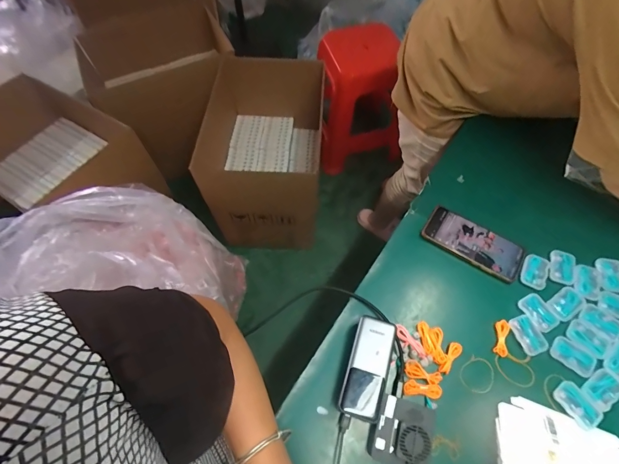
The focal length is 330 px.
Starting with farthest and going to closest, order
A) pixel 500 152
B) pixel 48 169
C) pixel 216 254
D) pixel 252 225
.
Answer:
1. pixel 48 169
2. pixel 252 225
3. pixel 216 254
4. pixel 500 152

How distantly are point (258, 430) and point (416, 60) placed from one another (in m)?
0.714

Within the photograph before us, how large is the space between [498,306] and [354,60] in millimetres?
1025

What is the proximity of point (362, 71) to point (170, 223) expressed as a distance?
88.5 cm

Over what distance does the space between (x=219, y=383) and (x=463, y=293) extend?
1.403ft

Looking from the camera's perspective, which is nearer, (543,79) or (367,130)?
(543,79)

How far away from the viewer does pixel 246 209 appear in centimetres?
120.0

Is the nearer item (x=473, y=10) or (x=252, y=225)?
(x=473, y=10)

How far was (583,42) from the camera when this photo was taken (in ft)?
1.424

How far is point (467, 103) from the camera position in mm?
685

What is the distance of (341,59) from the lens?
1.199m

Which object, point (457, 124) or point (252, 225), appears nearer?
point (457, 124)

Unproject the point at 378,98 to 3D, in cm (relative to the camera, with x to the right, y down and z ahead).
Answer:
(28.0, -54.4, 134.5)

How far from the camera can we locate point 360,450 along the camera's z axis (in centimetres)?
45.1

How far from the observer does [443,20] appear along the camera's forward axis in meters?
0.612

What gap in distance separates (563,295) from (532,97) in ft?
1.135

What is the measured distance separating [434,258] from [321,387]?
28.4cm

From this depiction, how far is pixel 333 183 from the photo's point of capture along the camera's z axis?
1649mm

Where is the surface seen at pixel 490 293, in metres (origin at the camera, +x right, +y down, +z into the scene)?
(0.296, 0.101, 0.541)

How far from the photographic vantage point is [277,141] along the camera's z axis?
1.406m

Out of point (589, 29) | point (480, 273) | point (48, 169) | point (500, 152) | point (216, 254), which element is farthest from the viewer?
point (48, 169)

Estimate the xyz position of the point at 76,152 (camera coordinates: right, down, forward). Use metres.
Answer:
(-1.039, -0.356, 1.475)

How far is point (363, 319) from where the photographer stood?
1.557ft
